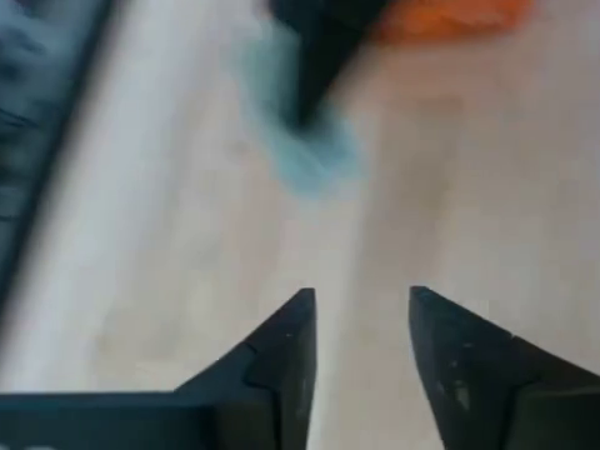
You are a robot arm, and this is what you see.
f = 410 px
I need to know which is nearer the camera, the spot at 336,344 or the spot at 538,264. the spot at 538,264
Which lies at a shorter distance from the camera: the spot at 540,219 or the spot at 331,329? the spot at 540,219
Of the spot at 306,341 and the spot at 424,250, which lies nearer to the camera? the spot at 306,341
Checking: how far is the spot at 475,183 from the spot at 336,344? approximately 0.112 m
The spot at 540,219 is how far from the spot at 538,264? approximately 0.022 m
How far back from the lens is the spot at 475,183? approximately 0.205 m
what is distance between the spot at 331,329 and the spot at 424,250 approximately 0.065 m
